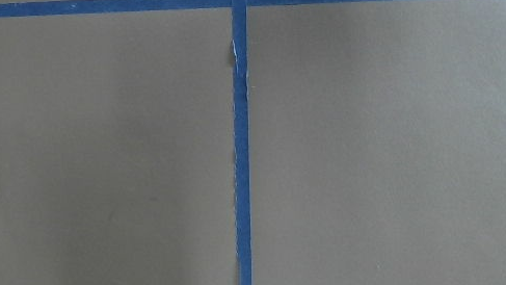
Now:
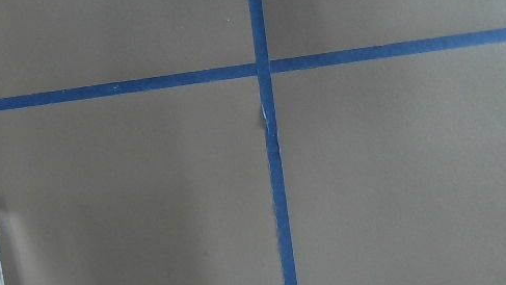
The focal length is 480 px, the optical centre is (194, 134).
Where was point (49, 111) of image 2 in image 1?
out of view
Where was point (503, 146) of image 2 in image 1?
[494, 110]
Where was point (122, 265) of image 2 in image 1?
[59, 203]
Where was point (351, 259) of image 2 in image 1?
[314, 220]
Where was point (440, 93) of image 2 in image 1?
[430, 45]
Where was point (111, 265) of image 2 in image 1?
[48, 202]
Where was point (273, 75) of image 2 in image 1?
[249, 8]
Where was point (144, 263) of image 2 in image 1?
[85, 203]
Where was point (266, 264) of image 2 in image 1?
[219, 217]
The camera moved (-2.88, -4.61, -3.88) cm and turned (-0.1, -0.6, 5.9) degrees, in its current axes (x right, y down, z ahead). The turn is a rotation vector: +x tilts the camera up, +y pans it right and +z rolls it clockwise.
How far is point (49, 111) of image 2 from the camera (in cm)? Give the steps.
Match in image 1: out of view, so can't triangulate
Estimated depth ≈ 38.9 cm
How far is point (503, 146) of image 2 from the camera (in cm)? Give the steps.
Match in image 1: (494, 110)
Lens distortion: small
Without the rotation = (494, 110) rotated by (0.1, 0.6, -5.9) degrees = (497, 78)
Shift in y = 78 - 146 = -68 px
Pixels from centre = 78 - 134 = -56 px
Depth = (focal length × move down - pixels from centre × move ahead) / shift = (480 × (-4.61) - (-56) × (-3.88)) / (-68) = (-2212.8 - 217.28) / (-68) = -2430.08 / (-68) = 35.7 cm
